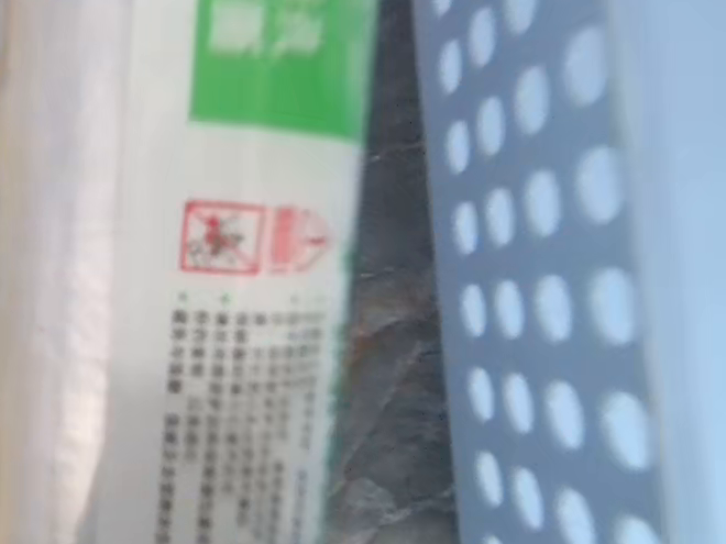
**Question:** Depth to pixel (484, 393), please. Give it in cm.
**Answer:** It's roughly 16.0 cm from the lens.

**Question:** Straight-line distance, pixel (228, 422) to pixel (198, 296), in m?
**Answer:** roughly 0.013 m

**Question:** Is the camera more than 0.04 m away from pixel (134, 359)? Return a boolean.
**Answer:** True

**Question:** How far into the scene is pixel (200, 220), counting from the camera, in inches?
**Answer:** Roughly 2.9 in.

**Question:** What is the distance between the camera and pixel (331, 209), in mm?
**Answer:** 83 mm.

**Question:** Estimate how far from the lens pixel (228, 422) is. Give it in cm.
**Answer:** Approximately 7.6 cm.

